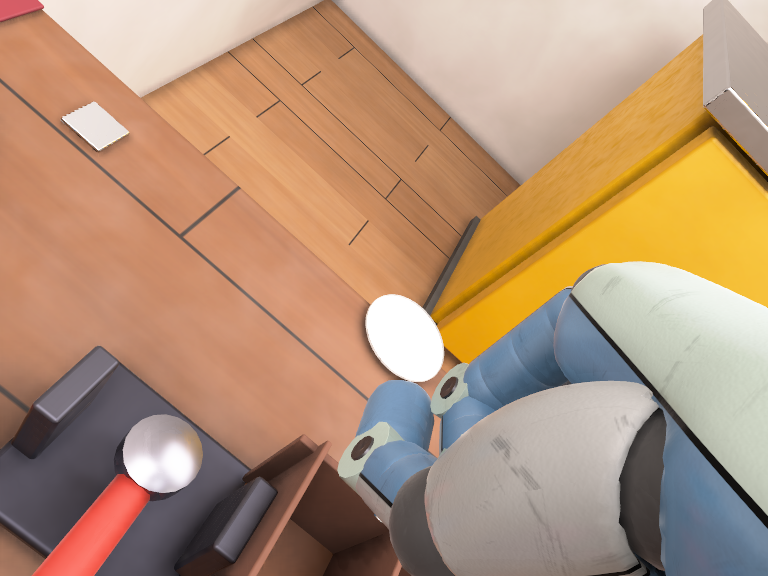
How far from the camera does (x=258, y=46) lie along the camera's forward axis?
1.867m

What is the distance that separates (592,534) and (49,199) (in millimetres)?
340

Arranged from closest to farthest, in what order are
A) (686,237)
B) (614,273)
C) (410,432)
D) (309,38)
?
(614,273) → (410,432) → (686,237) → (309,38)

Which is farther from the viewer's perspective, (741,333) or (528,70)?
(528,70)

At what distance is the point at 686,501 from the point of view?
6.1 centimetres

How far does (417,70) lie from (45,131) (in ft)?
6.798

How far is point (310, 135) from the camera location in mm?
1801

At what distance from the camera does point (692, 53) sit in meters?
1.482

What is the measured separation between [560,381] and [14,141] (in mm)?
333

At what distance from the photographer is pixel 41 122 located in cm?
35.7

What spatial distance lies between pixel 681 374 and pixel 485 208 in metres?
2.126

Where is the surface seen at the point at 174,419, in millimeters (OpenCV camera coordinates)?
(-86, 54, 262)

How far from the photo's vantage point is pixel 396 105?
215.4cm

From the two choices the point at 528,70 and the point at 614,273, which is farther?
the point at 528,70

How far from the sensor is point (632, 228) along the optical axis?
4.049ft

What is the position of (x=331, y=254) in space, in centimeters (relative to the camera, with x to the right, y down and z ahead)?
(-13.3, -8.5, 161.1)

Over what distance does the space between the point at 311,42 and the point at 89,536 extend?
2.028 meters

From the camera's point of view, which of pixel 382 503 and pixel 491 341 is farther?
pixel 491 341

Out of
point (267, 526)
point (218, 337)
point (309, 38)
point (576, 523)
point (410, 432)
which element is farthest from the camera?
point (309, 38)

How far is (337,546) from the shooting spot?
1.031 ft

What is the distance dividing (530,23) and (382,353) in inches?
75.72

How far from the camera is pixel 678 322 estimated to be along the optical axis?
0.082 metres

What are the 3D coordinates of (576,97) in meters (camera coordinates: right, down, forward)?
(0.645, -0.638, 2.129)
